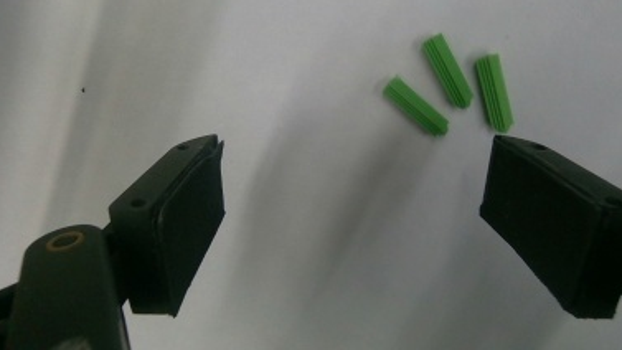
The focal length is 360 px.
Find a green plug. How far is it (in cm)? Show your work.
Pixel: (447, 71)
Edges: (431, 39), (465, 108)
Apparent size = sqrt((465 - 431)^2 + (108 - 39)^2) = 77 px
Real size: about 2.6 cm
Depth = focal length * real size / apparent size = 360 * 2.6 / 77 = 12.2 cm
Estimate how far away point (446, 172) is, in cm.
12.8
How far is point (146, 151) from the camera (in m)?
0.140
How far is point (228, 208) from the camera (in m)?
0.141
